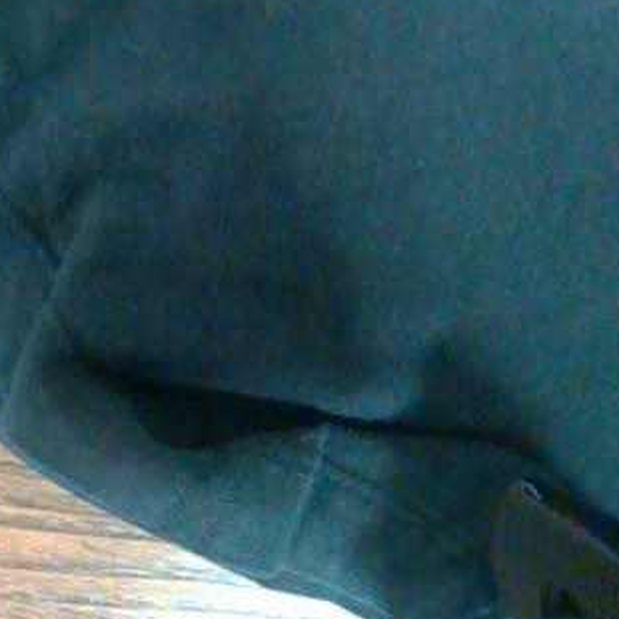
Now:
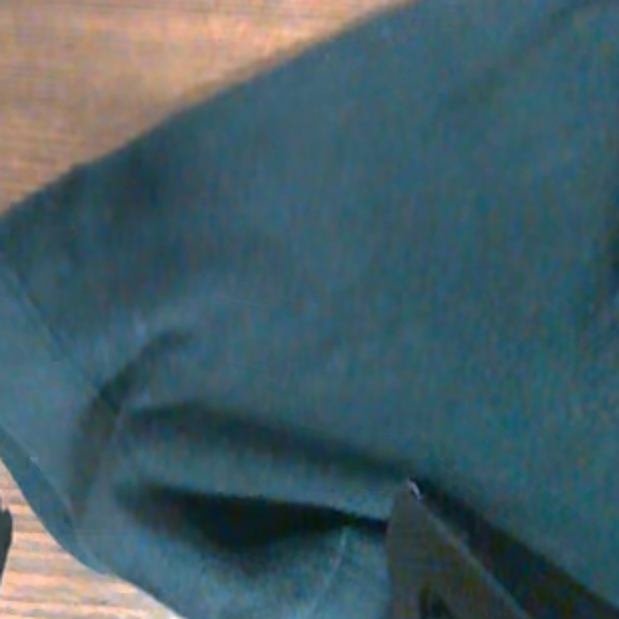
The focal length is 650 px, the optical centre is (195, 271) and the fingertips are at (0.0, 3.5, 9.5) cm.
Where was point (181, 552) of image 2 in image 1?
[121, 445]
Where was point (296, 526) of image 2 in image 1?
[264, 418]
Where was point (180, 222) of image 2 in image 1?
[152, 35]
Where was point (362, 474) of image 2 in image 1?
[356, 368]
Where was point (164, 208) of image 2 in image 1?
[134, 15]
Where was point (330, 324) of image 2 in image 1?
[329, 175]
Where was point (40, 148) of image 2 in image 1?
out of view
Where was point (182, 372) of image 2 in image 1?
[137, 216]
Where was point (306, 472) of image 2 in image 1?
[286, 360]
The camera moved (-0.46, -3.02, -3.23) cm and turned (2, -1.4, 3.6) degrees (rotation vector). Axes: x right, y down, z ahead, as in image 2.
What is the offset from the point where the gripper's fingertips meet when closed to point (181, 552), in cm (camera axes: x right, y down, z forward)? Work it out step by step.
Same point in image 1: (121, 445)
Lens distortion: small
Without the rotation = (121, 445) rotated by (-2, 1.4, -3.6) degrees = (148, 473)
Disparity in y = 473 - 552 = -79 px
Pixels from centre = 473 - 271 = 202 px
Depth = (focal length * move down - pixels from centre * move ahead) / disparity = (650 * (-3.02) - 202 * (-3.23)) / (-79) = (-1963 - (-652.46)) / (-79) = -1310.54 / (-79) = 16.6 cm
Right of the camera = (x - centre x) * depth / focal length = (181 - 195) * 16.6 / 650 = -0.4 cm
Down from the camera = (y - centre y) * depth / focal length = (552 - 271) * 16.6 / 650 = 7.2 cm
From the fingertips = (right, down, depth) - fingertips = (-0.4, 7.2, 16.6) - (0.0, 3.5, 9.5) = (-0.4, 3.7, 7.1) cm
Between the fingers? no
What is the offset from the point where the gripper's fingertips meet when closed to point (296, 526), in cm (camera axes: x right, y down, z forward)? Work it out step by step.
Same point in image 1: (264, 418)
Lens distortion: small
Without the rotation = (264, 418) rotated by (-2, 1.4, -3.6) degrees = (291, 437)
Disparity in y = 437 - 526 = -89 px
Pixels from centre = 437 - 271 = 166 px
Depth = (focal length * move down - pixels from centre * move ahead) / disparity = (650 * (-3.02) - 166 * (-3.23)) / (-89) = (-1963 - (-536.18)) / (-89) = -1426.82 / (-89) = 16.0 cm
Right of the camera = (x - centre x) * depth / focal length = (296 - 195) * 16.0 / 650 = 2.5 cm
Down from the camera = (y - centre y) * depth / focal length = (526 - 271) * 16.0 / 650 = 6.3 cm
From the fingertips = (right, down, depth) - fingertips = (2.5, 6.3, 16.0) - (0.0, 3.5, 9.5) = (2.5, 2.8, 6.5) cm
Between the fingers? no
